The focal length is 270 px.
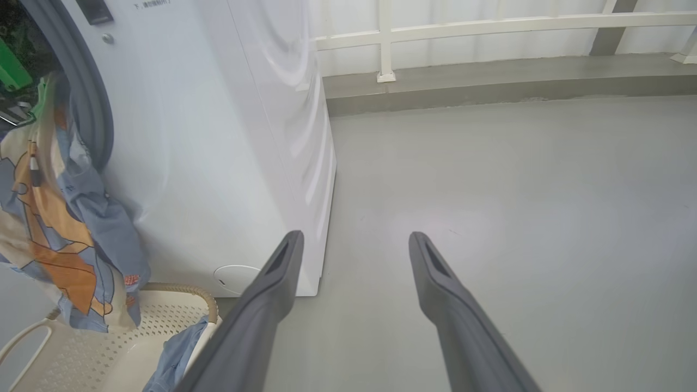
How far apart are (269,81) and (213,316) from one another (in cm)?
30.7

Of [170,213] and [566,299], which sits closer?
[170,213]

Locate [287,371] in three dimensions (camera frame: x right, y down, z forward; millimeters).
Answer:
(-96, 245, 420)

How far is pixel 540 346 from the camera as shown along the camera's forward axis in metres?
0.400

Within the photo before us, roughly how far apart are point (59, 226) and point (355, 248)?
1.493ft

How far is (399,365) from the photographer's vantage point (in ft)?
1.337

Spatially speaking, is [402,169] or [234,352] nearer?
[234,352]

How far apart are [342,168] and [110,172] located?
1.809ft

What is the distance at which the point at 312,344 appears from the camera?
44.5 cm

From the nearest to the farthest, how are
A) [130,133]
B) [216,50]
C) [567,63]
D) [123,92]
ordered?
1. [216,50]
2. [123,92]
3. [130,133]
4. [567,63]

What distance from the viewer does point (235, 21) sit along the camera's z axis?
0.233 m

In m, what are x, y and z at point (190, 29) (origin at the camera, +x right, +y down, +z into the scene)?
(-0.117, -0.140, 0.195)

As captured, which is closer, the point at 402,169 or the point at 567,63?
the point at 402,169

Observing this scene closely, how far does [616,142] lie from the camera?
721mm

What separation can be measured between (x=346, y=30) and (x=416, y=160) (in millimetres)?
627

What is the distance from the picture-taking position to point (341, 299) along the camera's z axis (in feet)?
1.631

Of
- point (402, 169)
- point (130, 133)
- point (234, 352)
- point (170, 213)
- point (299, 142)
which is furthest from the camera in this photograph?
point (402, 169)

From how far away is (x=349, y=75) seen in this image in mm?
1146

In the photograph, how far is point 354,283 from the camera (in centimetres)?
51.8

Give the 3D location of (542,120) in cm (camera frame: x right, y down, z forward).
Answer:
(63.0, -31.3, 84.7)

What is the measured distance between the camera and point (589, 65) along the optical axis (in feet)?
3.186

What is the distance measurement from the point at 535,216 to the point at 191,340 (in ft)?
2.262

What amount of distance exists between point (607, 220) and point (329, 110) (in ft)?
2.917
